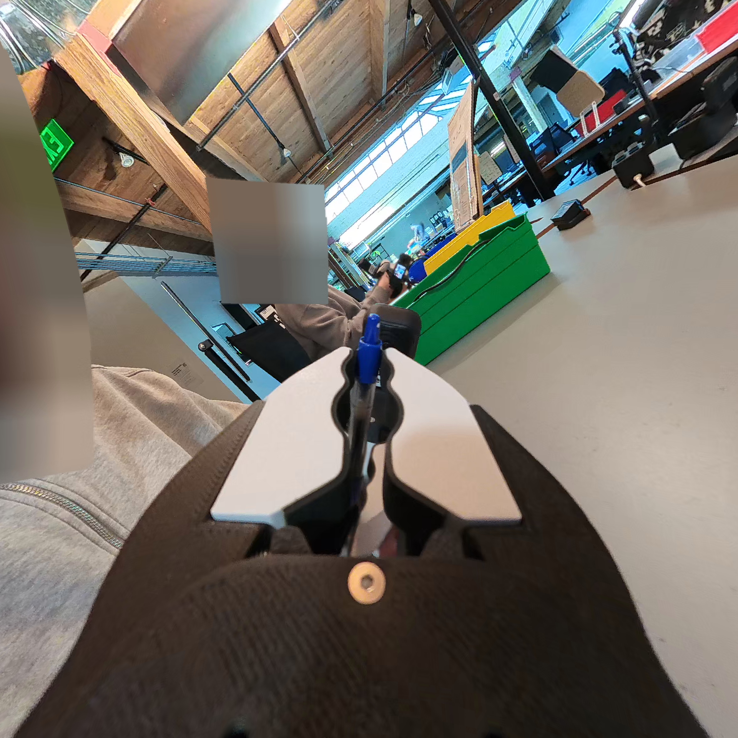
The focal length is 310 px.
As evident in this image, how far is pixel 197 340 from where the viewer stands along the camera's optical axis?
4303 millimetres

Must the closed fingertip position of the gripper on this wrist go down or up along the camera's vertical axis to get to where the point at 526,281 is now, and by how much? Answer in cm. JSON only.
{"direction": "up", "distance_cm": 13.6}

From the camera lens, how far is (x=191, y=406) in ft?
1.292

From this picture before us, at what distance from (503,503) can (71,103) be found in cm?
396.0

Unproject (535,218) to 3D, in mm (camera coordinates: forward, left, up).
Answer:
(955, -514, 464)

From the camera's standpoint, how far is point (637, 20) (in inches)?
57.15

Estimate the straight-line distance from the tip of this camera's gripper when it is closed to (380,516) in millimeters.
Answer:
97

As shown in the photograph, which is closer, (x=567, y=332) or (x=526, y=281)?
(x=567, y=332)

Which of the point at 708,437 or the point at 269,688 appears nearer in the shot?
the point at 269,688

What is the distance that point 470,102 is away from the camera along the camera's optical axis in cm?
108.2

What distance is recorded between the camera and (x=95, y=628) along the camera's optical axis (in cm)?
4.8

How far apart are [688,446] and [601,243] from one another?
41.4cm

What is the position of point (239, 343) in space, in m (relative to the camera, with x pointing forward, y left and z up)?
(1.224, 0.513, 0.100)

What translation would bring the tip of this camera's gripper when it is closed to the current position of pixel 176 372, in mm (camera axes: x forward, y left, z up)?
(3964, 2553, -56)

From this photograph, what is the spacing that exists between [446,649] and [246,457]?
0.184ft

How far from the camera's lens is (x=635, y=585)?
132mm

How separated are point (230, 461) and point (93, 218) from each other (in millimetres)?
4954

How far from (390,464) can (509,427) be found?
8.90 inches

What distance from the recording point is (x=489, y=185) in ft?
12.538

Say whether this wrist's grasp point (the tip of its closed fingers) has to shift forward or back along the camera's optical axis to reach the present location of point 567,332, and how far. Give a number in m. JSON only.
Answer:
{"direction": "forward", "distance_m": 0.181}

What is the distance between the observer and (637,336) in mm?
251

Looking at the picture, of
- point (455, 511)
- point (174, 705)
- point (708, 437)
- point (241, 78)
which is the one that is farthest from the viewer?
point (241, 78)

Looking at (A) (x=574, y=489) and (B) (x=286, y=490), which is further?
(A) (x=574, y=489)

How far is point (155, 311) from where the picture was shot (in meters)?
3.963

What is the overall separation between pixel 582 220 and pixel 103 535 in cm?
84.5

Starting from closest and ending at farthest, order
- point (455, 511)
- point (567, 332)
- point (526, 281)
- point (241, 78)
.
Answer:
1. point (455, 511)
2. point (567, 332)
3. point (526, 281)
4. point (241, 78)

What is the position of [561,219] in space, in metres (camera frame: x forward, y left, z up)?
(0.628, -0.391, 0.303)
